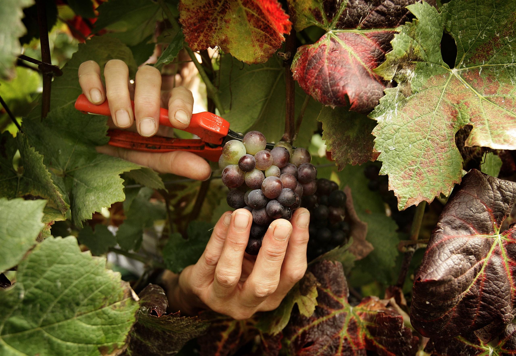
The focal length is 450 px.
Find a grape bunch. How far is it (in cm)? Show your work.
Pixel: (265, 181)
Endpoints: (257, 131), (257, 253)
Apparent size = 253 - 131 = 122 px
Actual size ~ 9.9 cm
Depth = focal length * actual size / apparent size = 450 * 9.9 / 122 = 36.5 cm
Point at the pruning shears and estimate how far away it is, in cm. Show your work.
Pixel: (197, 126)
Endpoints: (75, 108), (272, 146)
Apparent size = sqrt((272 - 75)**2 + (146 - 108)**2) = 201 px
Actual size ~ 18.6 cm
Depth = focal length * actual size / apparent size = 450 * 18.6 / 201 = 41.6 cm
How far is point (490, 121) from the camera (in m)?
0.333
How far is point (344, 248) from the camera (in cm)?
44.0
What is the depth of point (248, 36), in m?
0.353
